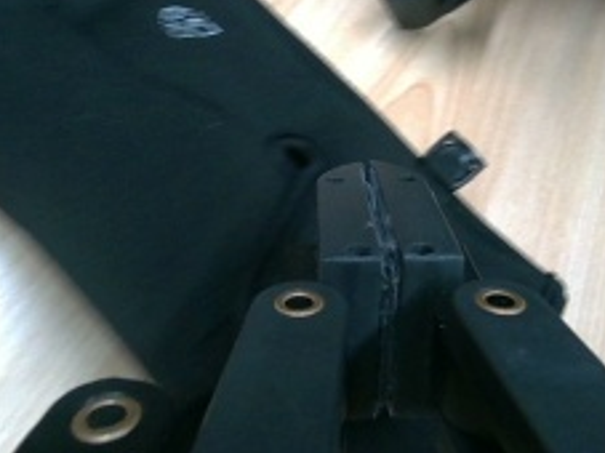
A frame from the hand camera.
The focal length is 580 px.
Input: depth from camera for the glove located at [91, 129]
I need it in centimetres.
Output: 15.0 cm
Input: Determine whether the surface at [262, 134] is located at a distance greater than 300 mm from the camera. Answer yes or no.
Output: no
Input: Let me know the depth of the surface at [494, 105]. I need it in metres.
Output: 0.213 m
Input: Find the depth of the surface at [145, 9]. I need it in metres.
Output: 0.182 m
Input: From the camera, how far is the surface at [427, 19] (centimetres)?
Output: 20.9 cm
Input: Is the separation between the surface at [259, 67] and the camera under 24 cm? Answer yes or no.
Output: yes
